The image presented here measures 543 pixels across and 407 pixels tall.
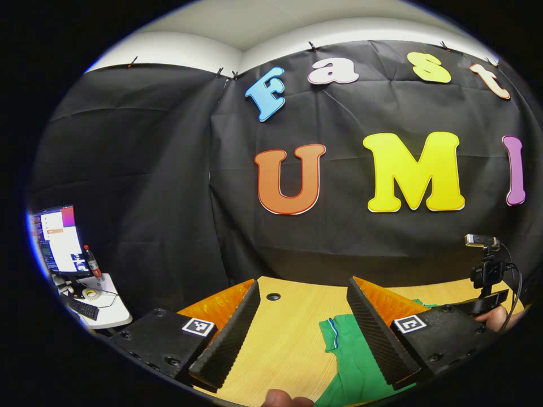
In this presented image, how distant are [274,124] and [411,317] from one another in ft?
3.01

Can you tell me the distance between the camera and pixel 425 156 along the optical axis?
414 millimetres

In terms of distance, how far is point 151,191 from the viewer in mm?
635

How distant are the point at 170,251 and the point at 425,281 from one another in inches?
40.05

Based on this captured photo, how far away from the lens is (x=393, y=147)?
0.49m

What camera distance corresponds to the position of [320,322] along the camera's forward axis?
16.07 inches

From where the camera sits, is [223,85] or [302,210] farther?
[223,85]

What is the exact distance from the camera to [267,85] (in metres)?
0.91

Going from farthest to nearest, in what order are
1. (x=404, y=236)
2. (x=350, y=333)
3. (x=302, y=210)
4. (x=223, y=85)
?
(x=223, y=85) > (x=302, y=210) > (x=404, y=236) > (x=350, y=333)

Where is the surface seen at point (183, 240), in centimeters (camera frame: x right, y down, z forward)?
(-39.1, 17.7, 71.3)

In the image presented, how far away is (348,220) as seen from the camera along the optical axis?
0.57 m

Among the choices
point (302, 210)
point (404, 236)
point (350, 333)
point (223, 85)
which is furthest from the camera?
point (223, 85)

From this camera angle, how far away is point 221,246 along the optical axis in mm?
850

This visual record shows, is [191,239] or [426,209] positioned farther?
[191,239]

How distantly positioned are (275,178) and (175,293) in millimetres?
722

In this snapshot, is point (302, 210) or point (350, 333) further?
point (302, 210)

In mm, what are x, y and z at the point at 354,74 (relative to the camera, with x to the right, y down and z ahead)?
(359, -729, 601)

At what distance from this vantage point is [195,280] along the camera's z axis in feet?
2.30

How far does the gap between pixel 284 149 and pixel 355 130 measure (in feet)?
1.04

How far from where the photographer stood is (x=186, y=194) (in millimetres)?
775

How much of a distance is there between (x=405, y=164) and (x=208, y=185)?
0.87m

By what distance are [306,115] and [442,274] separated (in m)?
0.94

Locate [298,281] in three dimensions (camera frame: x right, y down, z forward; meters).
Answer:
(0.101, 0.365, 0.678)
